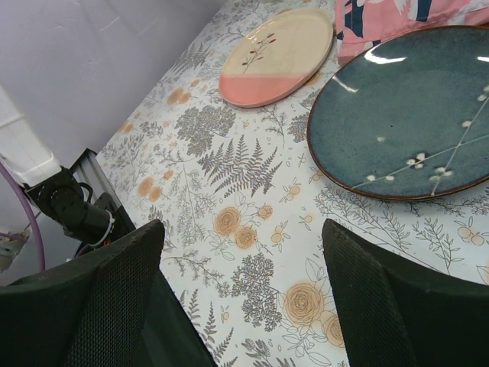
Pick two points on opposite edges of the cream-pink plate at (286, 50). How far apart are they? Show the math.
Real size ≈ 20.5 cm
Edges: (222, 96), (330, 21)
Apparent size = √((330 - 222)² + (96 - 21)²) = 131 px
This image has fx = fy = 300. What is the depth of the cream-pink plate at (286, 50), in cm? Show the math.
Depth = focal length × real size / apparent size = 300 × 20.5 / 131 = 46.9 cm
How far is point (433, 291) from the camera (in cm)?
6.2
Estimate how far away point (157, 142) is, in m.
0.586
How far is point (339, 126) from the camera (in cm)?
34.7
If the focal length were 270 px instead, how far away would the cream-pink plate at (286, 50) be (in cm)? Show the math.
Depth = focal length × real size / apparent size = 270 × 20.5 / 131 = 42.3 cm
